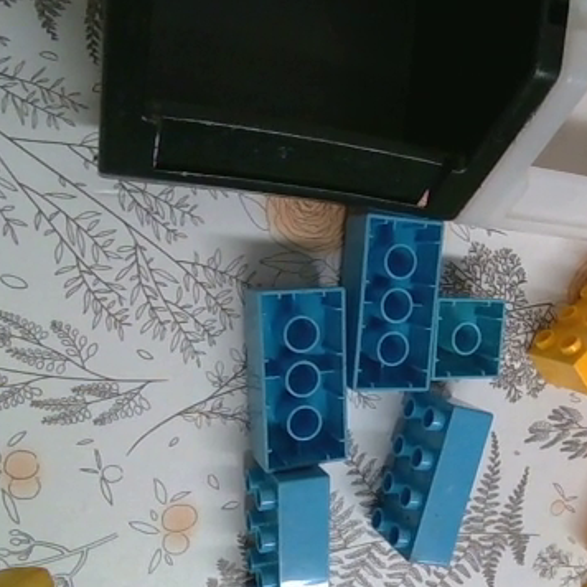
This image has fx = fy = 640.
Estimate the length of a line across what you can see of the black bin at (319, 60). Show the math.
Real size: about 12.3 cm
Edge pixels: (103, 90), (551, 90)
Size in the image = 551 - 103 = 448 px
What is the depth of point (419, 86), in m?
0.24
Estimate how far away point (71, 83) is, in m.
0.20
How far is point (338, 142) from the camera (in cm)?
19.7
